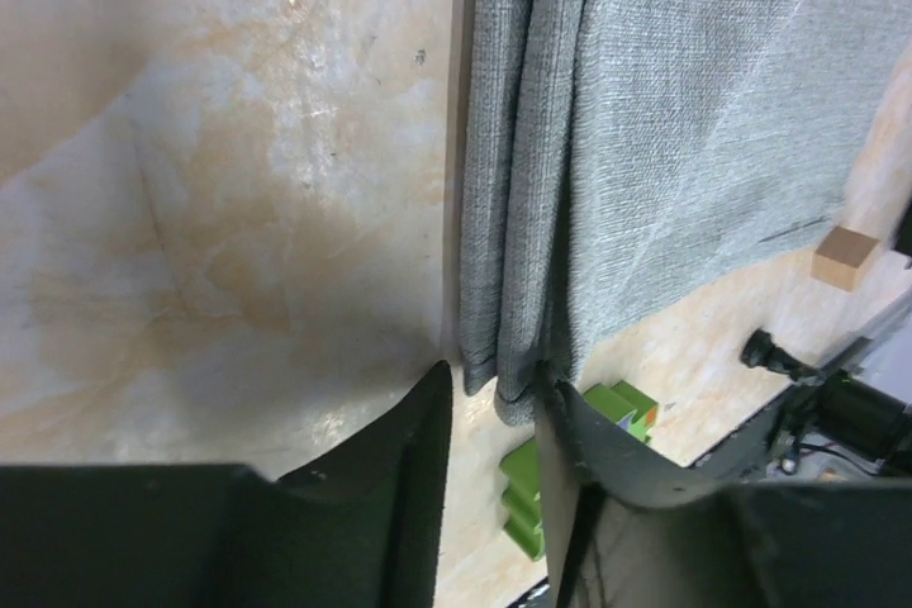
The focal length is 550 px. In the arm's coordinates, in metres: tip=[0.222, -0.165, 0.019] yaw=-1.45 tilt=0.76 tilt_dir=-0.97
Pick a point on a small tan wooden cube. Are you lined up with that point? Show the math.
Small tan wooden cube: at (842, 260)
Spot straight below the gripper: (491, 375)
Offset right in the picture ≈ 0.270 m
Offset up in the picture ≈ -0.050 m, ignoring height (the point only appears above the landing spot because of the viewpoint)
Picture right, in the arm's axes = (cos(yaw), sin(yaw)) = (cos(-1.45), sin(-1.45)) = (0.121, -0.993)
Picture up, in the arm's axes = (-sin(yaw), cos(yaw)) = (0.993, 0.121)
Move = offset right × picture right + offset up × picture up = 0.270 × (0.121, -0.993) + (-0.050) × (0.993, 0.121) = (-0.017, -0.274) m
New position = tip + move = (0.222, -0.165) + (-0.017, -0.274) = (0.205, -0.439) m
Distance to move = √((-0.017)² + (-0.274)²) = 0.275 m
Lined up (within 0.02 m)? 0.275 ≥ 0.02, so no
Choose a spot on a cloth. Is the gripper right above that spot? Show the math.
Cloth: at (670, 114)
Spot straight below the gripper: (491, 375)
Offset right in the picture ≈ 0.060 m
Offset up in the picture ≈ 0.062 m
Picture right, in the arm's axes = (cos(yaw), sin(yaw)) = (cos(-1.45), sin(-1.45)) = (0.121, -0.993)
Picture up, in the arm's axes = (-sin(yaw), cos(yaw)) = (0.993, 0.121)
Move = offset right × picture right + offset up × picture up = 0.060 × (0.121, -0.993) + 0.062 × (0.993, 0.121) = (0.069, -0.052) m
New position = tip + move = (0.222, -0.165) + (0.069, -0.052) = (0.291, -0.217) m
Distance to move = √(0.069² + (-0.052)²) = 0.086 m
Lined up (within 0.02 m)? 0.086 ≥ 0.02, so no
